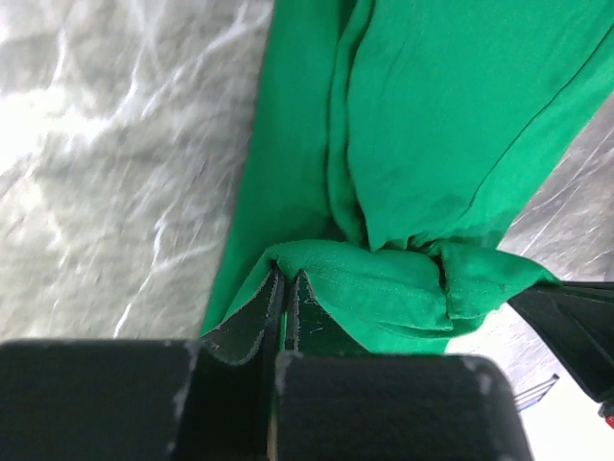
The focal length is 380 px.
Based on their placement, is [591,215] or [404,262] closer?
[404,262]

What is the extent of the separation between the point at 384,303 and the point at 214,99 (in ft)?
0.408

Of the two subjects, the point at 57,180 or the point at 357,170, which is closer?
the point at 57,180

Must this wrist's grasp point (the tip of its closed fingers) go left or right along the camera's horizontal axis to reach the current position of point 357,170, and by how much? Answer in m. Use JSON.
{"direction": "right", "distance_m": 0.031}

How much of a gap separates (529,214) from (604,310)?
10.2cm

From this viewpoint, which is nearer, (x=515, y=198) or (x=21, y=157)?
(x=21, y=157)

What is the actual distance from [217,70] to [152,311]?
0.114 meters

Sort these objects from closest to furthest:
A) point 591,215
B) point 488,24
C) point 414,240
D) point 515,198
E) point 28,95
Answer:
point 28,95 < point 488,24 < point 414,240 < point 515,198 < point 591,215

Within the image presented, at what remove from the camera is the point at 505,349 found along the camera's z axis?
463 millimetres

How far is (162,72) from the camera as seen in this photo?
0.124 metres

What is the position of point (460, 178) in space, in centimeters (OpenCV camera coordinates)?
(9.1, -3.2, 21.8)

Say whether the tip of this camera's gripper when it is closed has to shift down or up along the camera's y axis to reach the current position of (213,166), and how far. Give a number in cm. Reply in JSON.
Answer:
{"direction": "up", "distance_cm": 4.4}

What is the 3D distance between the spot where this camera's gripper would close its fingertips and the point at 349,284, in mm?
43

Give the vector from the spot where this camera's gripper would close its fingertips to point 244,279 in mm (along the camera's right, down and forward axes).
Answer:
(-25, 5, 39)

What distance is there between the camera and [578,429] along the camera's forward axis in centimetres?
69.4

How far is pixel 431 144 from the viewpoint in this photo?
0.194 meters

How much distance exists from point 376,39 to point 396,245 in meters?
0.110

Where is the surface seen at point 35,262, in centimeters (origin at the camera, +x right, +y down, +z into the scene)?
(-10.1, 1.1, 14.0)

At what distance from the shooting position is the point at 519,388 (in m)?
0.629

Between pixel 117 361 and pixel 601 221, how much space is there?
0.460 meters

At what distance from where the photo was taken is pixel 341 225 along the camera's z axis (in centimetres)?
19.1

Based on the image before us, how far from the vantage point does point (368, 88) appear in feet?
0.524

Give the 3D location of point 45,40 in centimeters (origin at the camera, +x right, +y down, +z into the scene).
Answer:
(-7.4, -5.5, 10.6)

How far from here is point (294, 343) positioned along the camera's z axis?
7.9 centimetres

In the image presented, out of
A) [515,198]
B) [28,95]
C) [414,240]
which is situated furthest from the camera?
[515,198]

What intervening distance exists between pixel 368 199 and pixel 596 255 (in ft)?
1.247

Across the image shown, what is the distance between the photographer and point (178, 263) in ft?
0.556
